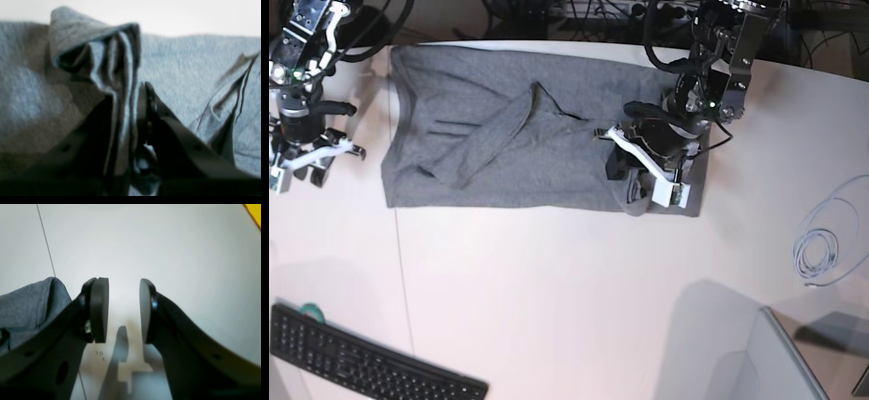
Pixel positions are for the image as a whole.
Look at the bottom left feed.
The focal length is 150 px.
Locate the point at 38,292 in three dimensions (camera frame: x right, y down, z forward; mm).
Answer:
(-133, -14, 207)

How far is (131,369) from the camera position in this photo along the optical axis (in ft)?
0.68

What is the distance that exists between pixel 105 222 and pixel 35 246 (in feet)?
0.41

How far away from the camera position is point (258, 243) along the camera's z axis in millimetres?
263

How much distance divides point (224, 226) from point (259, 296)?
0.13 metres

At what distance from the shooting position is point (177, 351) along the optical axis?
7.2 centimetres

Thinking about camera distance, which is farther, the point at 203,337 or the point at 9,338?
the point at 9,338

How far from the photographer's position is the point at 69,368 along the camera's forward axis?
0.07 metres

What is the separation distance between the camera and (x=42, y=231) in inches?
9.62

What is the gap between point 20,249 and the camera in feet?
0.77

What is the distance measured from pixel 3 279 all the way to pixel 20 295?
0.163 ft

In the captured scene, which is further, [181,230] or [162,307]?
[181,230]

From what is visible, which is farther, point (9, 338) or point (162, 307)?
point (9, 338)

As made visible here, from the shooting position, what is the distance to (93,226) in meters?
0.25

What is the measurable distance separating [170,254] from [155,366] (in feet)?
0.58

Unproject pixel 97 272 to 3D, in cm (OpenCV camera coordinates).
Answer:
(-5.2, -4.7, 23.4)

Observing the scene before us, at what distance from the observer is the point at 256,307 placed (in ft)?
0.79
